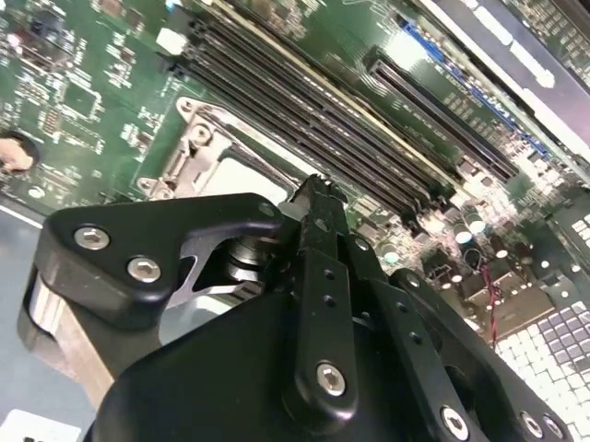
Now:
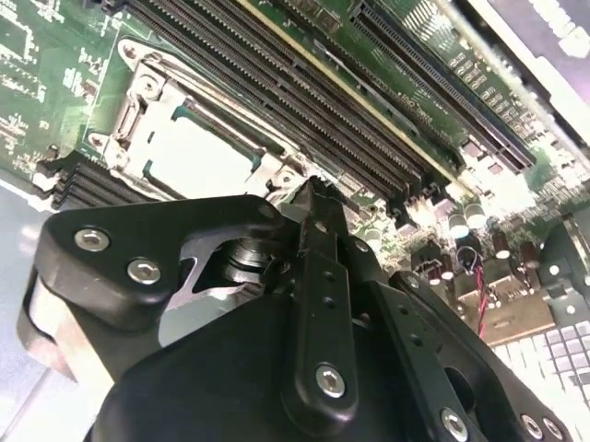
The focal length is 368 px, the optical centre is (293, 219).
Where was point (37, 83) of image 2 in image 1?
[97, 138]
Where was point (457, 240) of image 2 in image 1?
[463, 245]
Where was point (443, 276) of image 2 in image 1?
[453, 280]
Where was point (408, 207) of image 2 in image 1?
[421, 218]
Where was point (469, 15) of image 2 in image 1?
[479, 65]
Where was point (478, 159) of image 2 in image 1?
[473, 175]
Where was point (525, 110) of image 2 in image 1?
[504, 133]
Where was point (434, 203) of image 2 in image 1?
[443, 211]
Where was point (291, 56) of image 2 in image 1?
[322, 103]
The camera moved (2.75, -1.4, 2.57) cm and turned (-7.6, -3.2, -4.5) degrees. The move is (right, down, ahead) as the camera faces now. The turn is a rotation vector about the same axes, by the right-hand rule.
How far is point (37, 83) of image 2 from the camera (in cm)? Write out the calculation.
In image 1: (97, 138)
Lens distortion: small
Corrected for the turn = (97, 138) rotated by (7.6, 3.2, 4.5) degrees = (124, 73)
Disparity in x = 124 - 37 = 87 px
Pixels from centre = 124 - 293 = -169 px
Depth = (focal length × move right - pixels from centre × move ahead) / disparity = (368 × 2.75 - (-169) × 2.57) / 87 = (1012 - (-434.33)) / 87 = 1446.33 / 87 = 16.6 cm
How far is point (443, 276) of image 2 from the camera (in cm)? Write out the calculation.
In image 1: (453, 280)
Lens distortion: small
Corrected for the turn = (453, 280) rotated by (7.6, 3.2, 4.5) degrees = (472, 245)
Disparity in y = 245 - 276 = -31 px
Pixels from centre = 245 - 219 = 26 px
Depth = (focal length × move down - pixels from centre × move ahead) / disparity = (368 × (-1.4) - 26 × 2.57) / (-31) = (-515.2 - 66.82) / (-31) = -582.02 / (-31) = 18.8 cm
